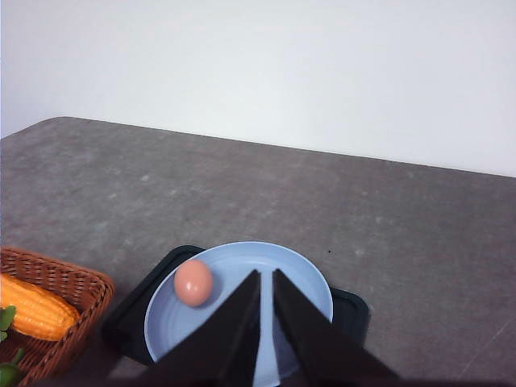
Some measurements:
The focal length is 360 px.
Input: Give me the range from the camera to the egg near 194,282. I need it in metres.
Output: 0.409 m.
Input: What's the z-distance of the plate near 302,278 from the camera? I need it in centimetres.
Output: 43.6 cm.
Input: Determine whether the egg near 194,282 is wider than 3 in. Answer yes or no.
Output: No.
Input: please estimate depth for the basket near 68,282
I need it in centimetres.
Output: 40.6 cm.
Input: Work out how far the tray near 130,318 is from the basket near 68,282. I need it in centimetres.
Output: 7.8 cm.
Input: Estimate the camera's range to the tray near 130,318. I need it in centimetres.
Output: 41.8 cm.
